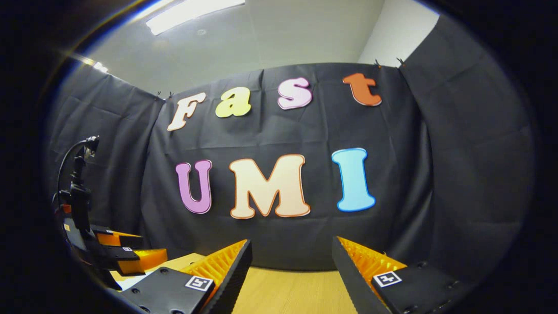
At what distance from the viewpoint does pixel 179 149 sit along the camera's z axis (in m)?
0.870

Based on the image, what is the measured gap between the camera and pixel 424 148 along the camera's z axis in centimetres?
61.0

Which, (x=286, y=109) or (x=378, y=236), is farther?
(x=286, y=109)

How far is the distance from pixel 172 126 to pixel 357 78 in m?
1.283

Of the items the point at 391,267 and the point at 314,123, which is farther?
the point at 314,123

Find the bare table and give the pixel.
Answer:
[291, 307]

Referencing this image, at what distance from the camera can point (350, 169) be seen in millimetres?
685

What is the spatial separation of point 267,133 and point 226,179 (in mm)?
330

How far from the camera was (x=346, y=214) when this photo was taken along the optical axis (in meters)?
0.622

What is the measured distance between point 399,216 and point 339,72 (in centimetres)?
102.9

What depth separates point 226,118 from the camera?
2.933ft

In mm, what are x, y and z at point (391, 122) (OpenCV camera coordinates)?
(594, -227, 704)

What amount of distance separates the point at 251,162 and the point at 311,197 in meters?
0.335

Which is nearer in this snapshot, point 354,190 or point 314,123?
point 354,190

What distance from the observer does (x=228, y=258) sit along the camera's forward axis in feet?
0.316

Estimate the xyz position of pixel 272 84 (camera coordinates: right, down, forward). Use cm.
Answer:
(-4.8, -52.6, 94.5)

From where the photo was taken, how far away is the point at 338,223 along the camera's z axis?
617mm

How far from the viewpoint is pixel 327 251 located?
0.588 meters
